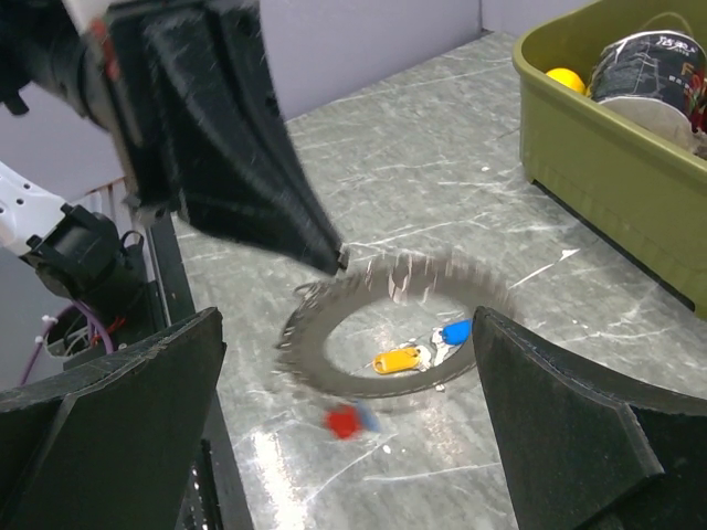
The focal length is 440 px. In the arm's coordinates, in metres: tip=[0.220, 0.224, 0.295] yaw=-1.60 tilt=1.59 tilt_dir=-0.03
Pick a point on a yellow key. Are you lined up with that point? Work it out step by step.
Yellow key: at (401, 359)
Where the gripper would land if it went straight down: (419, 505)
Gap right in the picture ~ -0.008 m
Gap up in the picture ~ 0.134 m
Picture right, in the arm's axes = (cos(yaw), sin(yaw)) = (cos(-1.60), sin(-1.60)) = (-0.029, -1.000)
Picture up, in the arm's axes = (-sin(yaw), cos(yaw)) = (1.000, -0.029)
Move = gap right * picture right + gap up * picture up = -0.008 * (-0.029, -1.000) + 0.134 * (1.000, -0.029) = (0.134, 0.004) m
Goal = tip + move = (0.220, 0.224) + (0.134, 0.004) = (0.354, 0.228) m
Distance to move = sqrt(0.134**2 + 0.004**2) = 0.134 m
Lined up (within 0.02 m)? 0.134 >= 0.02, so no
